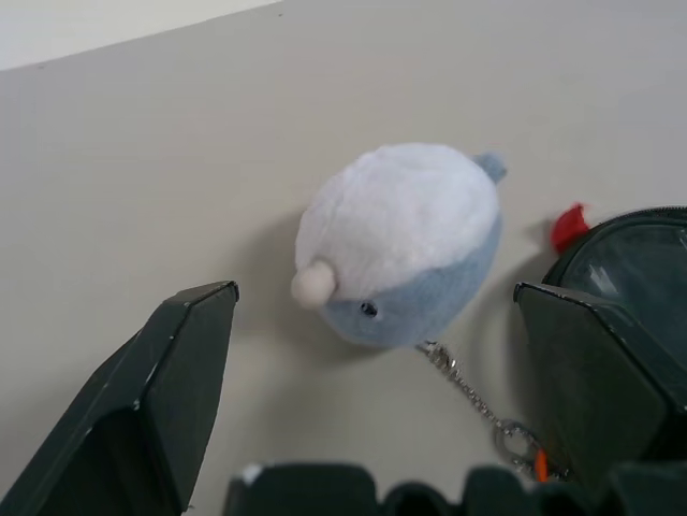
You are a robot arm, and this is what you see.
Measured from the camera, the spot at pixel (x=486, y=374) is 16 cm away.
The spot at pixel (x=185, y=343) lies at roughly 7 cm from the camera.
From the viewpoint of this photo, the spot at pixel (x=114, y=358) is 7 cm away.
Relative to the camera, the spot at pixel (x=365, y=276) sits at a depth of 13 cm.
